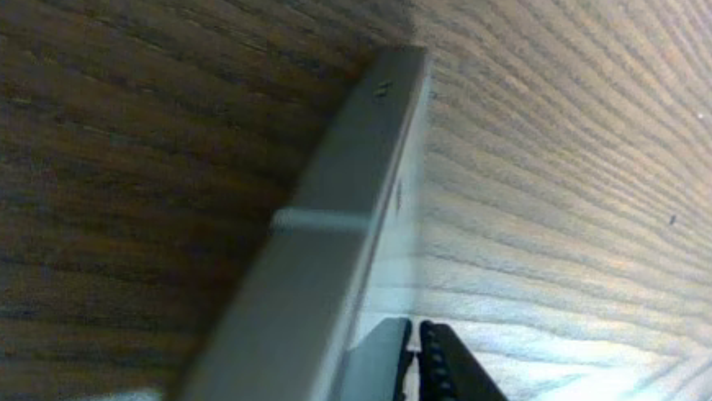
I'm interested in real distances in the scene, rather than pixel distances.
Tell me the distance between the point at (x=495, y=105) and the point at (x=197, y=69). Around 6.1 cm
Say the depth of the point at (x=110, y=256). Around 7.3 cm
How far away from the viewer does the point at (x=54, y=202) sit? Around 6.6 cm
Find which of the point at (x=480, y=25) and the point at (x=197, y=69) lies farther from the camera. The point at (x=480, y=25)
quick q: the point at (x=495, y=105) farther from cam than the point at (x=593, y=252)? No
Is the separation between the point at (x=262, y=95) and the camera under 4 cm? No
